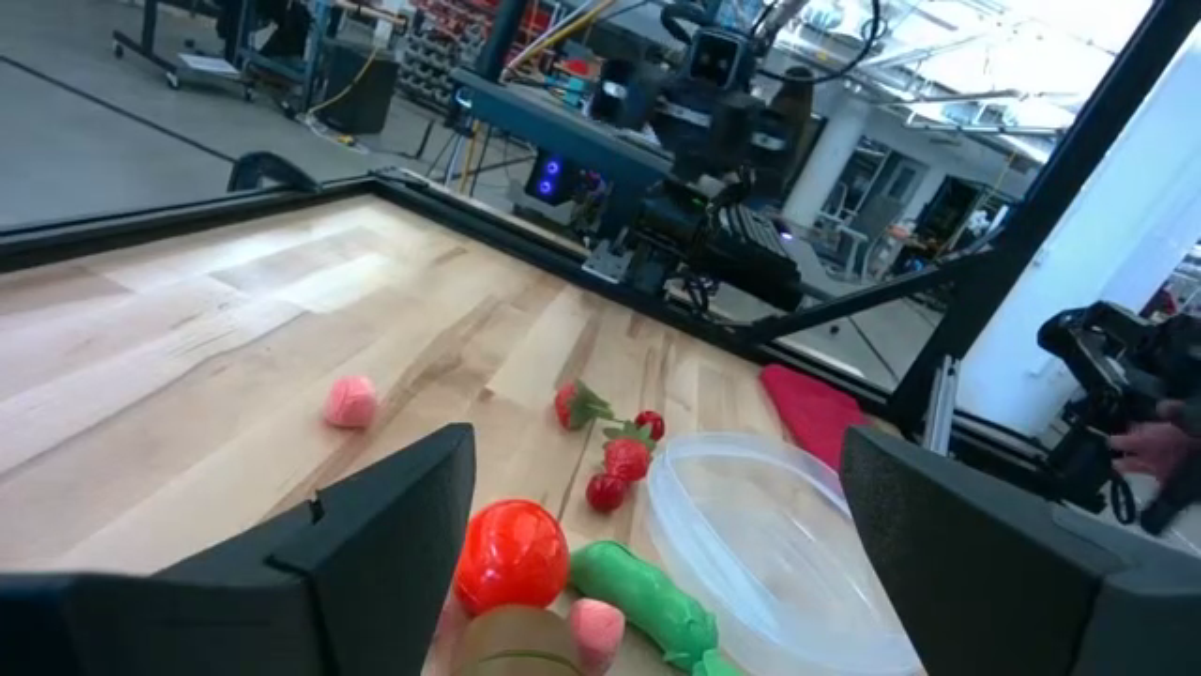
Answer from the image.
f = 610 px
**Question:** What's nearer the camera in this picture, the green elongated toy vegetable near x=614, y=579 or the pink ball near x=351, y=402? Reply in plain English.
**Answer:** Closer: the green elongated toy vegetable

**Question:** How far back from the lens is the strawberry near x=607, y=487? Measure in inches. No need to be exact. Reply in plain English.
**Answer:** That's 16 inches.

**Question:** How far is the strawberry near x=607, y=487 away from the pink ball near x=351, y=402? Measure in inches. No need to be exact. Reply in plain English.
**Answer:** About 7 inches.

